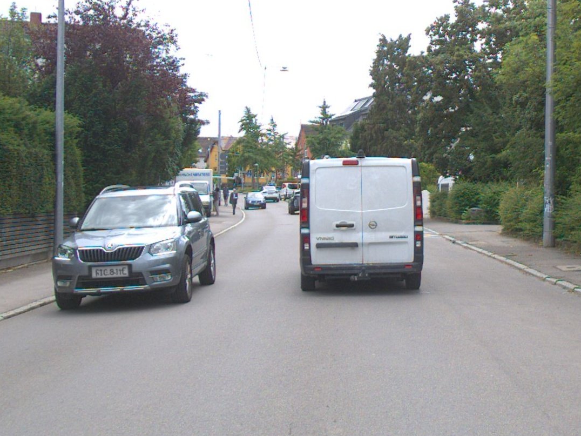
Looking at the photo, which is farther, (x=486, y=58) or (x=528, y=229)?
(x=486, y=58)

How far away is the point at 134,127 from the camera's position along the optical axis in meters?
24.9

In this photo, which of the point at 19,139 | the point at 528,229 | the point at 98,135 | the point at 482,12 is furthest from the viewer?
the point at 482,12

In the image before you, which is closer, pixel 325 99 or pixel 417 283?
pixel 417 283

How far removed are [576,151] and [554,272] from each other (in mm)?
8182

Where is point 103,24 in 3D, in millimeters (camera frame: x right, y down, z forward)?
(-5131, -5104, 24598)

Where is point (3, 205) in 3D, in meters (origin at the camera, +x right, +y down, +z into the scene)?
(-5.20, -0.24, 16.61)

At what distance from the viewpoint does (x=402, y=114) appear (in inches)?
2924

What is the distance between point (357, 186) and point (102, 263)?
142 inches

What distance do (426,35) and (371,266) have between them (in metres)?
33.5

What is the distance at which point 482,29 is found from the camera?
42.2 meters

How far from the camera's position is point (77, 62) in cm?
2371

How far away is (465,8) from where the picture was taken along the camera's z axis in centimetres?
4226

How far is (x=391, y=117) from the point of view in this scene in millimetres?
72517

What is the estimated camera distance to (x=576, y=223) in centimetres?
2109

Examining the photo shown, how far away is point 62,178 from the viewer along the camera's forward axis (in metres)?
19.6

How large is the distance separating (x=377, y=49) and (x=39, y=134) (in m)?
58.1

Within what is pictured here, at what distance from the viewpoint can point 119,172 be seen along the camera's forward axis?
25.4 m

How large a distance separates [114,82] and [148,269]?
13501mm

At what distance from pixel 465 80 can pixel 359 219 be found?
1249 inches

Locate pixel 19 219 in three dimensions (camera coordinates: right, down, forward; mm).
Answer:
(-5255, 9, 17767)

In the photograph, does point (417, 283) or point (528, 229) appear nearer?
point (417, 283)

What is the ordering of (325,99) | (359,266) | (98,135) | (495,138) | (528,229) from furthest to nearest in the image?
1. (325,99)
2. (495,138)
3. (528,229)
4. (98,135)
5. (359,266)
